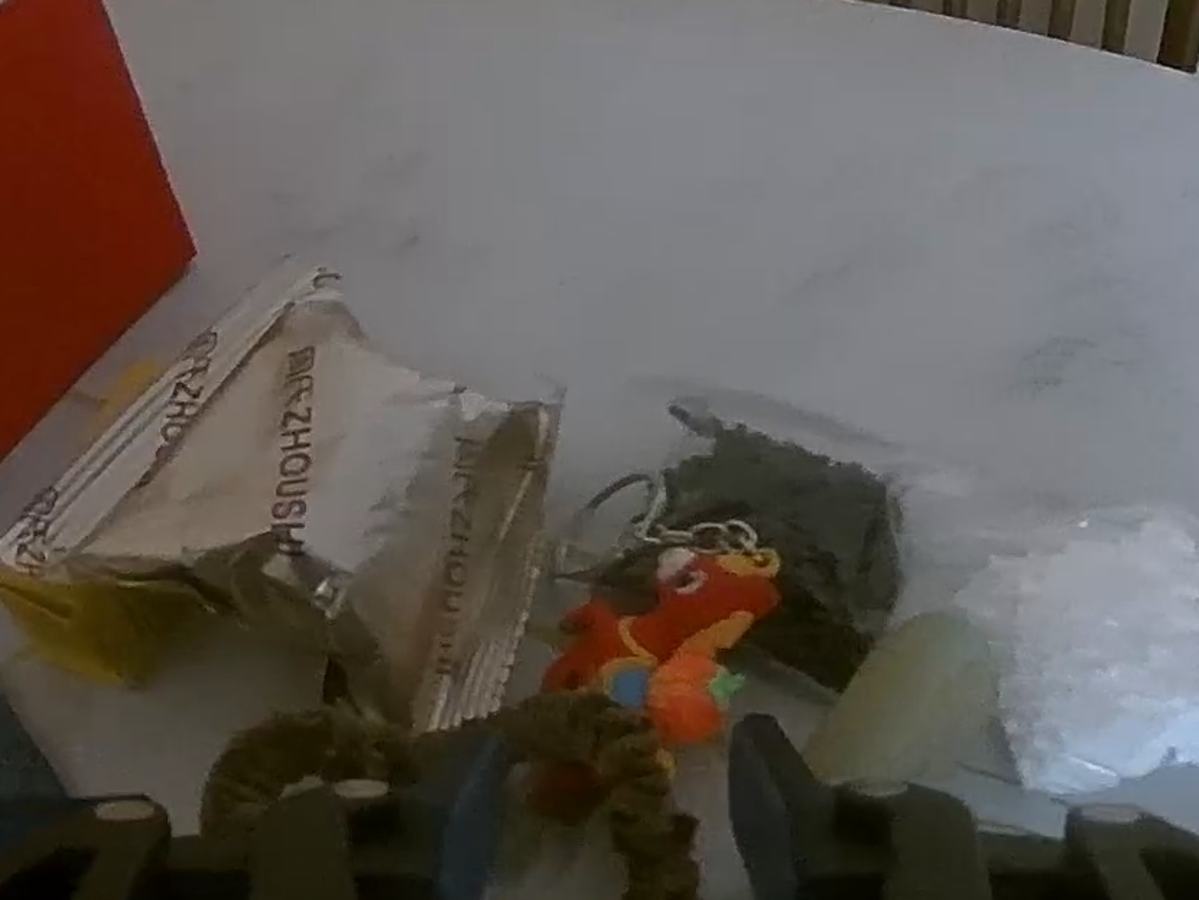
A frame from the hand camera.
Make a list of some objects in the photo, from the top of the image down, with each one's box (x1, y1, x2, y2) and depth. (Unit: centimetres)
- red dinosaur keychain: [530, 500, 780, 822], 18.9 cm
- pale green stone: [805, 610, 998, 783], 16.5 cm

